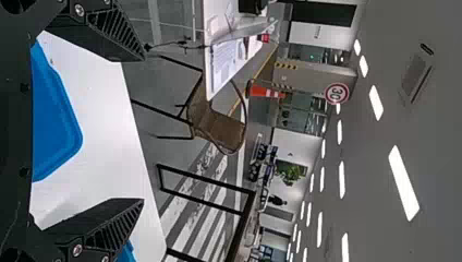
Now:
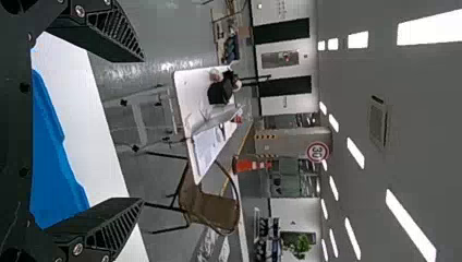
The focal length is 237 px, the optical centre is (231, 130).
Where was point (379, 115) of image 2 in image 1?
[420, 67]
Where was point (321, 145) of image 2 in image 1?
[343, 88]
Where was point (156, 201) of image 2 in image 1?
[164, 108]
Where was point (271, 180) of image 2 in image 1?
[280, 111]
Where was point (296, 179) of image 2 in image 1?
[305, 115]
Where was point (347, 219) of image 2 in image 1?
[342, 163]
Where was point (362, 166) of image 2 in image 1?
[378, 117]
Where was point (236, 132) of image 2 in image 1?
[259, 53]
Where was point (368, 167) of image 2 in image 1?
[384, 120]
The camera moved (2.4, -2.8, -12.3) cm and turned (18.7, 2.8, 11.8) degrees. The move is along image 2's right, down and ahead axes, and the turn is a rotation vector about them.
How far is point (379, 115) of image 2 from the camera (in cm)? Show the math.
In image 1: (420, 67)
Lens distortion: small
With the camera's turn undone = (420, 67) rotated by (-18.7, -2.8, -11.8) degrees = (385, 113)
Parallax in x = 385 − 379 = 6 px, too small to triangulate
Depth by eye ≈ 380.0 cm
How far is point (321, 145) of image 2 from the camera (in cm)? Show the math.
In image 1: (343, 88)
Lens distortion: small
With the camera's turn undone = (343, 88) rotated by (-18.7, -2.8, -11.8) degrees = (325, 145)
Parallax in x = 325 − 321 = 4 px, too small to triangulate
Depth by eye ≈ 488.9 cm
